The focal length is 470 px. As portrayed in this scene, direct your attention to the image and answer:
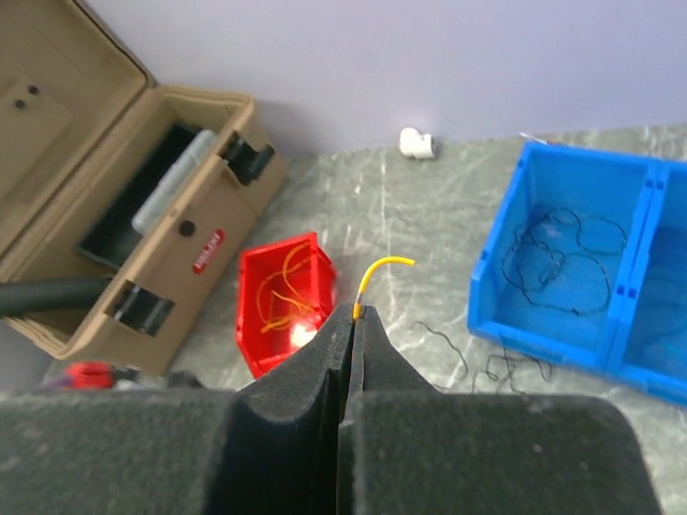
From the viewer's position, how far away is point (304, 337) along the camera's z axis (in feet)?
2.21

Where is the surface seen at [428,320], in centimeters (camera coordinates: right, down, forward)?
(11.5, 8.4, 62.0)

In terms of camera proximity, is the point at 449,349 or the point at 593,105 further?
the point at 593,105

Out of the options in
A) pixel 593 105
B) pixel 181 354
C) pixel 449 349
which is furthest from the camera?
pixel 181 354

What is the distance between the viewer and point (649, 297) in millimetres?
530

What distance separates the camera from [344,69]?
0.70 m

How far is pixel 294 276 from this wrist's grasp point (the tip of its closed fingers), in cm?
58.5

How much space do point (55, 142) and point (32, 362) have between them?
0.38m

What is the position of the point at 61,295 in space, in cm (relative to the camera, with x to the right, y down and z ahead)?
(-39.1, 5.3, 67.1)

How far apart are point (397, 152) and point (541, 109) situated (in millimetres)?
238

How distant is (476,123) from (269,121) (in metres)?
0.36

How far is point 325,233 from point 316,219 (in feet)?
0.12

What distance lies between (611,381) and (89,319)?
0.62m

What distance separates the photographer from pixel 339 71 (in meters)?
0.70

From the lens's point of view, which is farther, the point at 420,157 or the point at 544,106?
the point at 420,157

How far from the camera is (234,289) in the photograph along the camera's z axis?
2.517ft

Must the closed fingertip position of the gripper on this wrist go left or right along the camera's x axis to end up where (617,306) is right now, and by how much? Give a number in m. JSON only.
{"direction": "right", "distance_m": 0.263}

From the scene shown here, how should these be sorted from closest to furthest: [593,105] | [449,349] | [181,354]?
1. [449,349]
2. [593,105]
3. [181,354]

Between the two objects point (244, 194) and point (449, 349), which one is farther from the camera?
point (244, 194)

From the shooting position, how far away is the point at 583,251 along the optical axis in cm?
58.2

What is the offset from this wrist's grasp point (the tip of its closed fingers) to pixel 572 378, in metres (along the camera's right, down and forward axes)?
(0.261, 0.122, 0.371)

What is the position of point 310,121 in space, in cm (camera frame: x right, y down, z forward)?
(-5.5, -23.5, 80.9)

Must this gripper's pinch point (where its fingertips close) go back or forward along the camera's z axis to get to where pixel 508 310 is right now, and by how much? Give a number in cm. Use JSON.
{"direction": "forward", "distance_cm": 43.2}

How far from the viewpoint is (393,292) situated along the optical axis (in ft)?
2.17

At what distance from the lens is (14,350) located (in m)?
0.81

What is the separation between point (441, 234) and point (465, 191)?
8.2 centimetres

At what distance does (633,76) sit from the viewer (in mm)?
591
